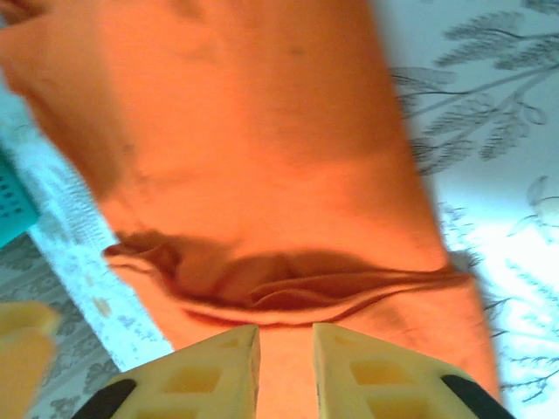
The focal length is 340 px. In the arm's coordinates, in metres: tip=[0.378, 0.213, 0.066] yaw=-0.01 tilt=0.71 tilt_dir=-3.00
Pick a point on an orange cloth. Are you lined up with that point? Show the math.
Orange cloth: pixel (231, 131)
Going straight down, the gripper lands at: (365, 256)
Error right in the picture ≈ -0.060 m
Error up in the picture ≈ 0.035 m
Picture right, in the arm's axes = (cos(yaw), sin(yaw)) = (cos(-0.01), sin(-0.01)) = (1.000, -0.010)
Picture up, in the arm's axes = (-sin(yaw), cos(yaw)) = (0.010, 1.000)
Move = error right * picture right + error up * picture up = -0.060 * (1.000, -0.010) + 0.035 * (0.010, 1.000) = (-0.060, 0.036) m
Goal = tip + move = (0.378, 0.213) + (-0.060, 0.036) = (0.318, 0.249) m
Distance to move = sqrt((-0.060)^2 + 0.036^2) = 0.070 m
Lined up (within 0.02 m)? 0.070 >= 0.02, so no
